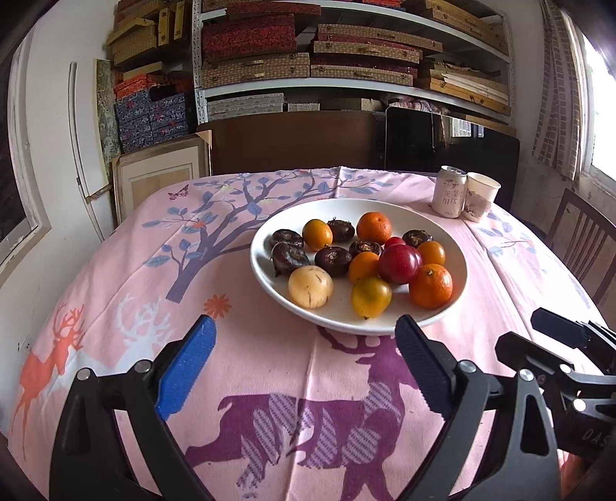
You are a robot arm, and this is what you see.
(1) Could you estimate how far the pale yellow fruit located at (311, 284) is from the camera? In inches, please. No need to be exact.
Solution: About 8 in
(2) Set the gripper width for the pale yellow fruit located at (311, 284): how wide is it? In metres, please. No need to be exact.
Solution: About 0.04 m
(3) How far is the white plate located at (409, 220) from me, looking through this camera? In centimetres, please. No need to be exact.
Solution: About 33 cm
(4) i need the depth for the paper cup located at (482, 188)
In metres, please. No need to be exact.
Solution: About 0.33 m
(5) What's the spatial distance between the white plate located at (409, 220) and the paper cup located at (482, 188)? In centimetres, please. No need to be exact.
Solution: About 18 cm
